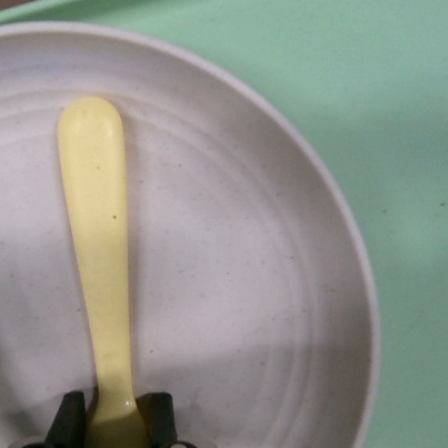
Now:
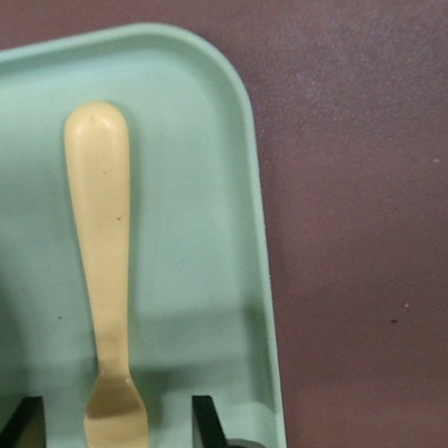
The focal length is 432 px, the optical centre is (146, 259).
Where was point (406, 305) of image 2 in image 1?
out of view
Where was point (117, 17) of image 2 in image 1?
out of view
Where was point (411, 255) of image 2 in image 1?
out of view
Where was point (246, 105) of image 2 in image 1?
out of view
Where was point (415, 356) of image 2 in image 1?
out of view
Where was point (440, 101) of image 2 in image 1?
out of view
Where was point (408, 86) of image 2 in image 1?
out of view
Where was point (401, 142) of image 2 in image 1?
out of view
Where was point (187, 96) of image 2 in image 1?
out of view
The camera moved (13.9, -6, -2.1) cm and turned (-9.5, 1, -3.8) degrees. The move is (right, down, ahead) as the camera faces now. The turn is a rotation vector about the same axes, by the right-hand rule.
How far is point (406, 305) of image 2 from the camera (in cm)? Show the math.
Match in image 1: out of view, so can't triangulate
Estimated depth ≈ 16.1 cm
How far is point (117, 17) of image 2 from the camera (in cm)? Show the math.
Match in image 1: out of view, so can't triangulate
Estimated depth ≈ 13.9 cm
